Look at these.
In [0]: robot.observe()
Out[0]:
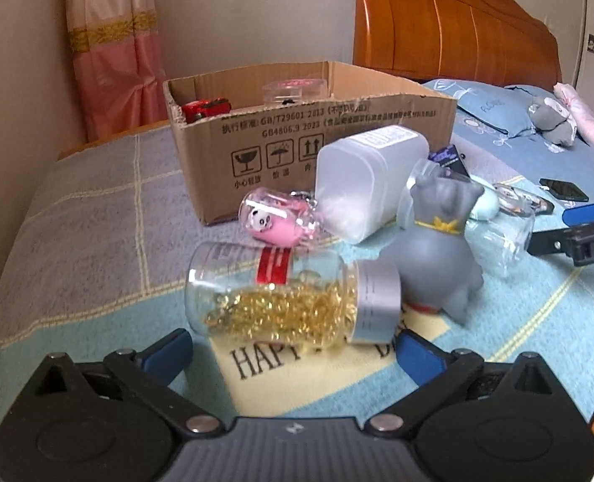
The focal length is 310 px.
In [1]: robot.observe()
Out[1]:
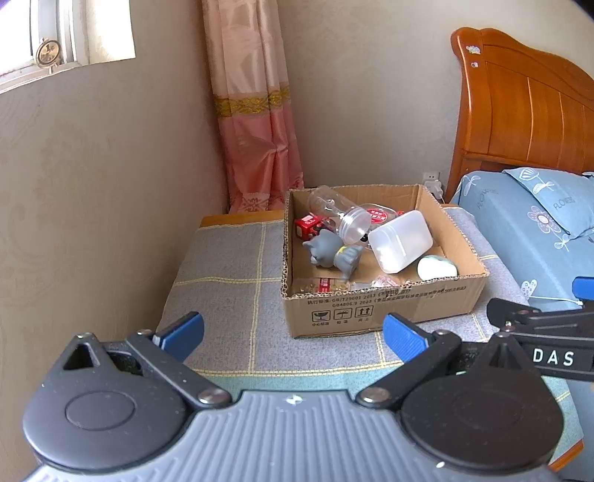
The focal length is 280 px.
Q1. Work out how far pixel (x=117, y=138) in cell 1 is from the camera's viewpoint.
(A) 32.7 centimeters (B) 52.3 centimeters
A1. A

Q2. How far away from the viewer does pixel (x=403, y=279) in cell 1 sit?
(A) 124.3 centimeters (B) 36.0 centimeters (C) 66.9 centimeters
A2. B

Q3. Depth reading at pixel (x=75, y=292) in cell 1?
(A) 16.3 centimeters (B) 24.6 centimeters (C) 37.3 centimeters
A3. B

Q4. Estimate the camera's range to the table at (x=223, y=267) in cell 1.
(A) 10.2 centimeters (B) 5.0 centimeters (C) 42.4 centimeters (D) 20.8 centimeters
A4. C

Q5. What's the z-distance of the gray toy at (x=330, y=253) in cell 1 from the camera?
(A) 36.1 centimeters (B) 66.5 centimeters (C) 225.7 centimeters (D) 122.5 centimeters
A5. A

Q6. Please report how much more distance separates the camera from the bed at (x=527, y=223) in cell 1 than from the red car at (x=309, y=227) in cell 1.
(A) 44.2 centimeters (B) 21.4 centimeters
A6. B

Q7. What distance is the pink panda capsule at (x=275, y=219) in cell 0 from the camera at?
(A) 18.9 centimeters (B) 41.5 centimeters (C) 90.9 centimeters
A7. A

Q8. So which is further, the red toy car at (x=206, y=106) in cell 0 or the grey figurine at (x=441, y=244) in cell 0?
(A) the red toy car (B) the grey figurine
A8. A

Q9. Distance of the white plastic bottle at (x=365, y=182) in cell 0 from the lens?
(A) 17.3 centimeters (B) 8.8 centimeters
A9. A

